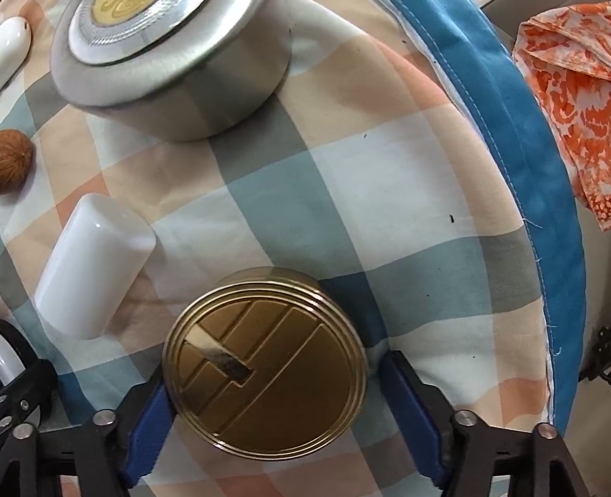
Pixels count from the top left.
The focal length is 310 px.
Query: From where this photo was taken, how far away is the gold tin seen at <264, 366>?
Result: 84 mm
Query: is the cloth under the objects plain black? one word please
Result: no
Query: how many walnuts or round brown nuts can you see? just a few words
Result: just one
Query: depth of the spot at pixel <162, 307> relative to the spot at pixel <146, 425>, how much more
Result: 35 mm
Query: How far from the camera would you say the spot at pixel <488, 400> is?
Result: 96 mm
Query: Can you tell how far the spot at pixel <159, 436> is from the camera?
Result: 71 mm
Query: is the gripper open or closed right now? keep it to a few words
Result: it's open
